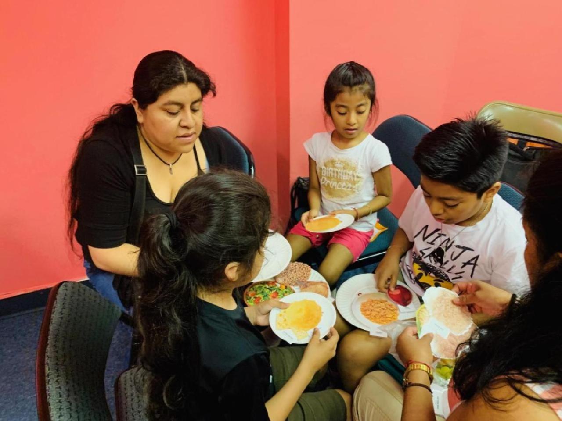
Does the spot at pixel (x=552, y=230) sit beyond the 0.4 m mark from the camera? Yes.
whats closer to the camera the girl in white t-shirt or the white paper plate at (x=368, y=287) The white paper plate.
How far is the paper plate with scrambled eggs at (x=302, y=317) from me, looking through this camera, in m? 1.23 m.
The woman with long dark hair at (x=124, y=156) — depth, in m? 1.22 m.
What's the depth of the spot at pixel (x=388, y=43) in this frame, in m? 1.74 m.
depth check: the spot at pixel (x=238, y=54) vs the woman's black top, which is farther The spot at pixel (x=238, y=54).
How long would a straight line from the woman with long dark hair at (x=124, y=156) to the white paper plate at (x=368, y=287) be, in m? 0.70 m.
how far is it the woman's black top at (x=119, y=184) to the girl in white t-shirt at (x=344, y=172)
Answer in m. 0.71 m.
